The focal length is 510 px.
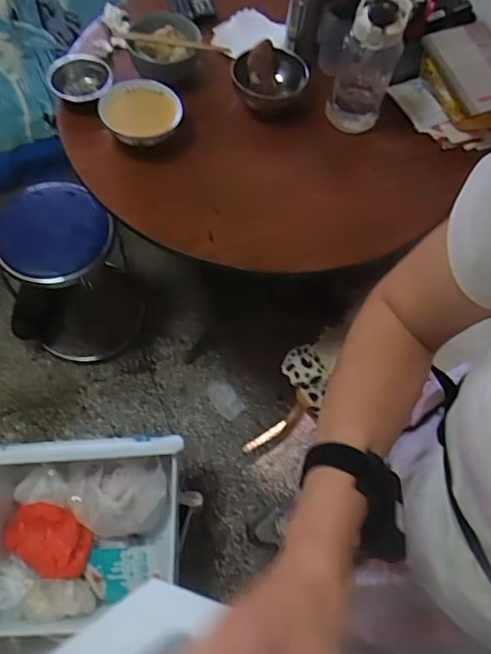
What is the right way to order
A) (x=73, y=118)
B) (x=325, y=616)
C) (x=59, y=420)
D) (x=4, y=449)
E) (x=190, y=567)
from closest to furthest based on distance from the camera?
(x=325, y=616), (x=73, y=118), (x=4, y=449), (x=190, y=567), (x=59, y=420)

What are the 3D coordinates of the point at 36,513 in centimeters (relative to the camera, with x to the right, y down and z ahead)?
(-47.1, 42.0, 113.3)

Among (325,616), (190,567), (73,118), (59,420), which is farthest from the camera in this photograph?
(59,420)

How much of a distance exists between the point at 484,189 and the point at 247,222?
597 millimetres

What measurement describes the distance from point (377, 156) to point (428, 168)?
0.321ft

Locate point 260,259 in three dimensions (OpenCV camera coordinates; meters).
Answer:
(0.026, -0.116, 0.878)

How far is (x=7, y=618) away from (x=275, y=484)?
28.03 inches

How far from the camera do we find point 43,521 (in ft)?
3.67

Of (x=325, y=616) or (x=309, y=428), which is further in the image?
(x=309, y=428)

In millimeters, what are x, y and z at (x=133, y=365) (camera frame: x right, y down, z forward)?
(-342, 119, 1547)

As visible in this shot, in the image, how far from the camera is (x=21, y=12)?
1512mm

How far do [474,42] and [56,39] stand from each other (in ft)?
3.75

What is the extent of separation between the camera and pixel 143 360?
1556 millimetres

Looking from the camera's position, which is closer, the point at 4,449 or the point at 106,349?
the point at 4,449

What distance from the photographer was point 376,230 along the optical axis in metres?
0.93

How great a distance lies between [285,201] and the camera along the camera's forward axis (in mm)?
953

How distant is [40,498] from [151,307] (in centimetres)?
62.3

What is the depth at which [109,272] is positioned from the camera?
58.83 inches

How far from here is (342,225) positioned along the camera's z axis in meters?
0.93

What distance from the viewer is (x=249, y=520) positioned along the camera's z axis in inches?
54.04

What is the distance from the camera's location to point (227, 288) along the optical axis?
1.59 m

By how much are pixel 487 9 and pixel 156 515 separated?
4.144 ft
